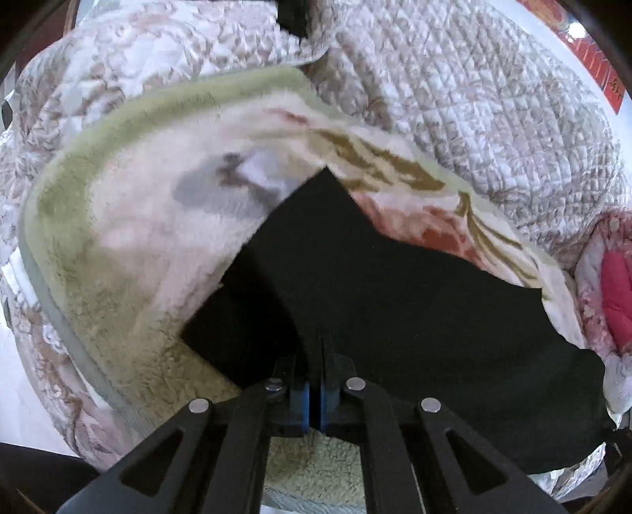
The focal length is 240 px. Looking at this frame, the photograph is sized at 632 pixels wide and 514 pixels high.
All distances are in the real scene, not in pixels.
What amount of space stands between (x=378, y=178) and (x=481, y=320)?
0.595ft

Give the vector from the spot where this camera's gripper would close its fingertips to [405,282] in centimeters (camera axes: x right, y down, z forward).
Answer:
(6.7, -2.7, 3.7)

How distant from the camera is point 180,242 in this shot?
114mm

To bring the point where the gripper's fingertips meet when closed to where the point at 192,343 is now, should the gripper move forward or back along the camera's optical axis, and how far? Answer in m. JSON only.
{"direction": "back", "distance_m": 0.039}

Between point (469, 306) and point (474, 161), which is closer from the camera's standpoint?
point (469, 306)

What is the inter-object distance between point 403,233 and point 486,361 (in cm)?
14.5

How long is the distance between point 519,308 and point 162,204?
13.27 inches

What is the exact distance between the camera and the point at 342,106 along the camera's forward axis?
391 millimetres

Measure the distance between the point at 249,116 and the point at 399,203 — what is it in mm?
196

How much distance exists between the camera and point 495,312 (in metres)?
0.177

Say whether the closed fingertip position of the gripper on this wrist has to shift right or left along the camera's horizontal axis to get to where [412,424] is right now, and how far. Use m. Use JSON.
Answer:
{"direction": "right", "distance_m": 0.031}

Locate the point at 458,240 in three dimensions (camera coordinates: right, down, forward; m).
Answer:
(0.161, -0.034, 0.232)

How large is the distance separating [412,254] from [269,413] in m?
0.169

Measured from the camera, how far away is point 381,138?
0.280m

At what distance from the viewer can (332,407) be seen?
67 mm

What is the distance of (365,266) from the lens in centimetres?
16.0

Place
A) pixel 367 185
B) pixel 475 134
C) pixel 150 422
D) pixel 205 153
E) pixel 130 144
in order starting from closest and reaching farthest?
pixel 150 422
pixel 130 144
pixel 205 153
pixel 367 185
pixel 475 134

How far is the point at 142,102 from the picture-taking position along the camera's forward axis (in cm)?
12.2

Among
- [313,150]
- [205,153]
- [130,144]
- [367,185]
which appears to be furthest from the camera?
[367,185]

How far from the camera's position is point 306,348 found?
98 mm

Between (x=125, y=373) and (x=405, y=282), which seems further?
(x=405, y=282)

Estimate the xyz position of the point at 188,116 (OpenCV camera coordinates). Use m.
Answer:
(-0.110, -0.138, 0.163)

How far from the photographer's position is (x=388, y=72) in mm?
317

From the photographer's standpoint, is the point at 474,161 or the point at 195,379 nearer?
the point at 195,379

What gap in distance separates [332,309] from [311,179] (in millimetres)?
101

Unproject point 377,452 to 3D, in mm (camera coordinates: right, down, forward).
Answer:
(16, 45, 47)

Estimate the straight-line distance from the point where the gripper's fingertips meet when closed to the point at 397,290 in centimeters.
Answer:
6.9
